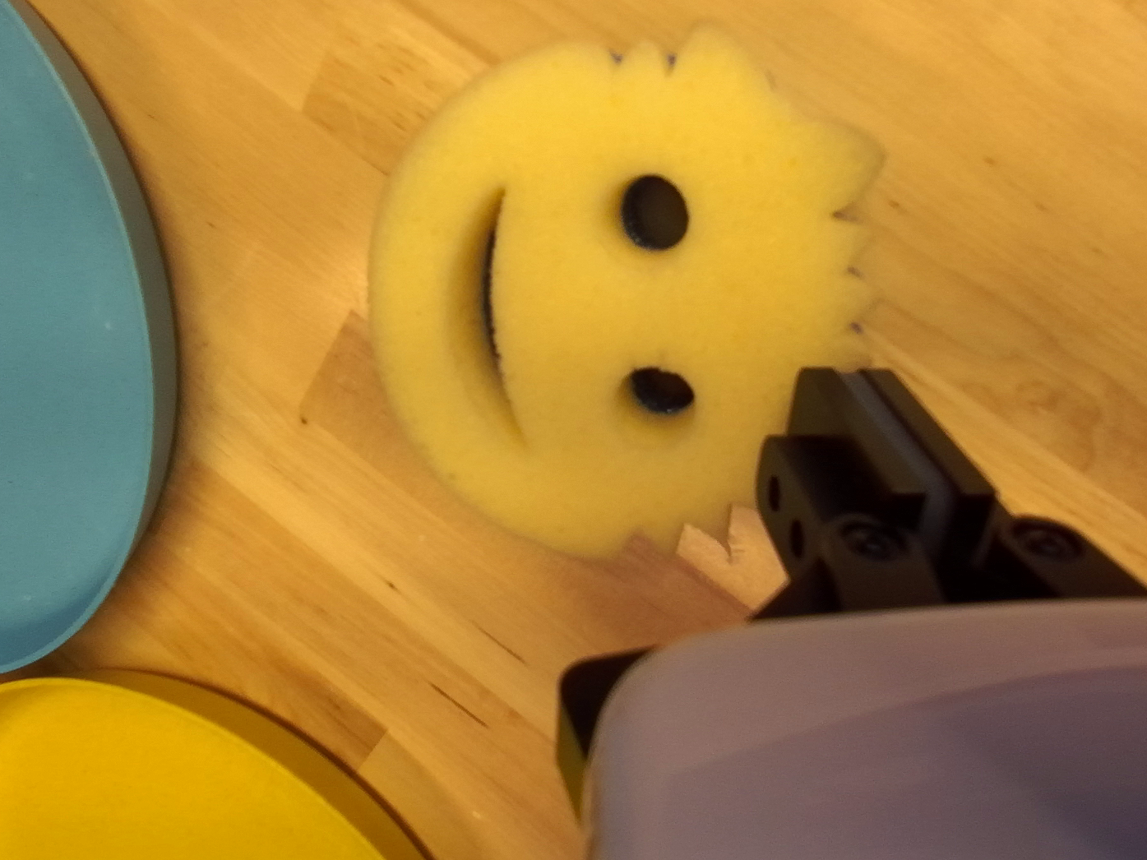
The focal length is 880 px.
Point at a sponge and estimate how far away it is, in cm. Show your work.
Position in the image: (575, 311)
Opposite edges: (451, 489), (769, 81)
Size in the image = √((769 − 451)² + (489 − 81)²) = 517 px
Physical size ≈ 10.0 cm
Depth = focal length × physical size / size in the image = 880 × 10.0 / 517 = 17.0 cm
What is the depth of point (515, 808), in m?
0.261
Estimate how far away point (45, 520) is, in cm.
29.1
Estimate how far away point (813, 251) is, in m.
0.158
